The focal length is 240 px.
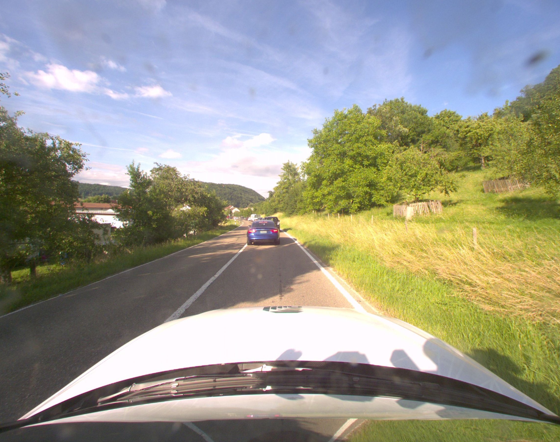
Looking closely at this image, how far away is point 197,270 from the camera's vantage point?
279 inches

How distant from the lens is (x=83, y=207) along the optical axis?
1365 centimetres

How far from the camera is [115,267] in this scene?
720 centimetres

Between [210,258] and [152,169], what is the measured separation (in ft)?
73.5

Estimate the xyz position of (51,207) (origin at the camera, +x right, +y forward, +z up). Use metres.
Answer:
(-10.96, 11.38, 0.64)

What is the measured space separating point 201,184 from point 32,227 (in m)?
19.6

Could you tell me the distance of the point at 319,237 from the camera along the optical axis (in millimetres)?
15050

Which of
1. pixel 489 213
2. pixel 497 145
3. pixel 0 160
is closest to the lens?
pixel 0 160

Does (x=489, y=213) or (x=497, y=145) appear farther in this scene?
(x=497, y=145)

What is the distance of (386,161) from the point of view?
24.0 m

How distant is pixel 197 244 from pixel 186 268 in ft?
23.4

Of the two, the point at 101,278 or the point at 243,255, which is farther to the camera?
the point at 243,255

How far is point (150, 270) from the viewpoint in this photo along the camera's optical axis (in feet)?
23.4

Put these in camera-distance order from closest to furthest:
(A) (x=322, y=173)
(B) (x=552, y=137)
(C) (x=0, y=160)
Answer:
(C) (x=0, y=160) → (B) (x=552, y=137) → (A) (x=322, y=173)

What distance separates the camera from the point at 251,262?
26.8 ft

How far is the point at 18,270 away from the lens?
46.6 feet

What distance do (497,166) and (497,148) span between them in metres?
1.40

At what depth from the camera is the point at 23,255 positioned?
687cm

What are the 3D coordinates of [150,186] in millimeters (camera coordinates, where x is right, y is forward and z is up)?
(-7680, 14098, 2039)

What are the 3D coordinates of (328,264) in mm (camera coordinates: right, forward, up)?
(1545, 7707, -1373)

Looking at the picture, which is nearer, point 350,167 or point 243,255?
point 243,255

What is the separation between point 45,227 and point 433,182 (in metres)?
18.5

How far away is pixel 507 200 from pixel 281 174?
47.2 meters
